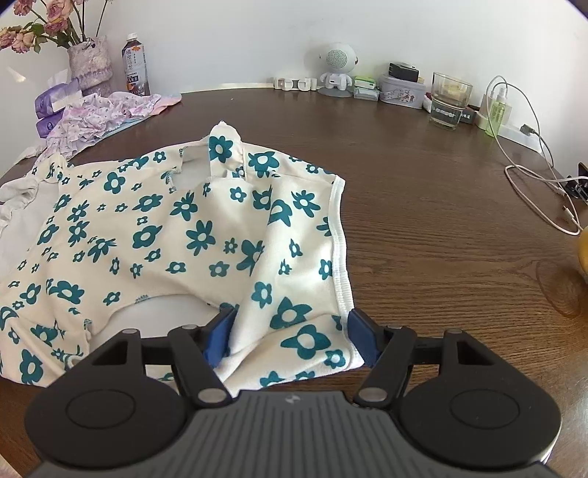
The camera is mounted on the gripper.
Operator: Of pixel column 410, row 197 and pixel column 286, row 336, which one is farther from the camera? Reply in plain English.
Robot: Looks like pixel column 410, row 197.
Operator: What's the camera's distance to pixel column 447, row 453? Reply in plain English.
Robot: 0.035 metres from the camera.
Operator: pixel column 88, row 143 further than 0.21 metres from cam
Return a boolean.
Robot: True
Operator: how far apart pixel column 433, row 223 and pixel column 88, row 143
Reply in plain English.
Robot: Close to 0.572 metres.
